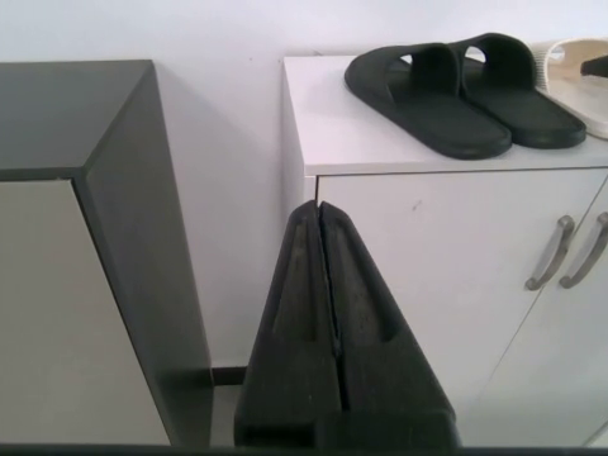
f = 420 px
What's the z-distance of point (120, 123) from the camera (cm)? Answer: 37.3 cm
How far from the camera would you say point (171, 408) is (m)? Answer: 0.554 m
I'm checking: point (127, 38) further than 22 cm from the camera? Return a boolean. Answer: true
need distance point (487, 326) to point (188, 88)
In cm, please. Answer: 44.3 cm
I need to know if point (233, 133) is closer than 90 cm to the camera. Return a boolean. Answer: true
